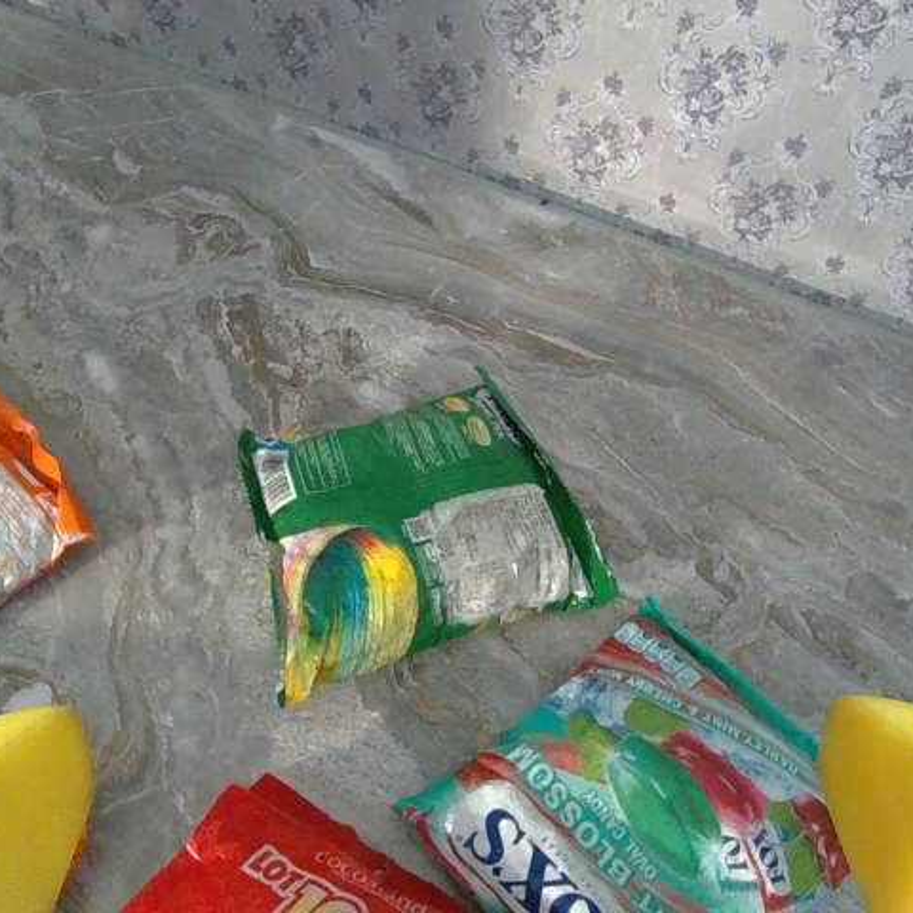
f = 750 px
To center the teal-and-white packet at <638, 799> on the tool axis, the gripper moves 7.0 cm right and 16.1 cm down.
The lateral offset of the green packet at <419, 543> from the gripper fingertips is 1.3 cm left.
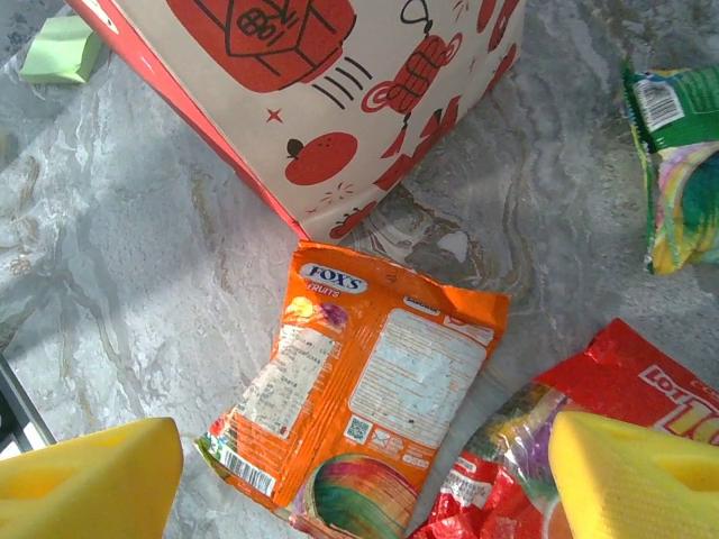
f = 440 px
To center the green packet at <680, 168> on the tool axis, the gripper moves 16.9 cm right and 2.2 cm up.
The lateral offset of the loose orange packet at <360, 404> from the gripper fingertips is 0.1 cm left.
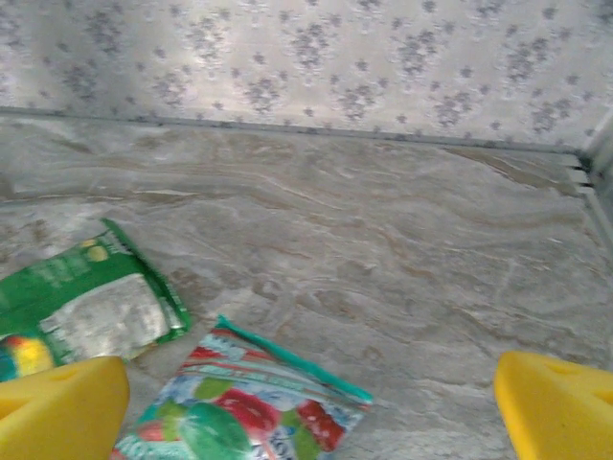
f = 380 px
To center the teal-white packet at <244, 407> on the tool axis, the gripper moves 4.0 cm left and 12.7 cm down.
The lateral offset of the green packet at <87, 310> from the gripper fingertips is 15.9 cm left.
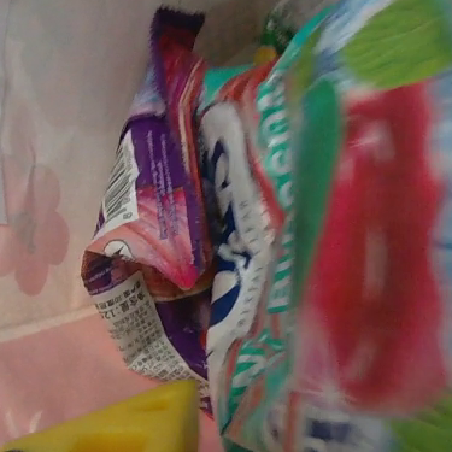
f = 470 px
To center the purple packet at <156, 221> on the tool axis, the gripper moves 1.9 cm left and 2.6 cm up.
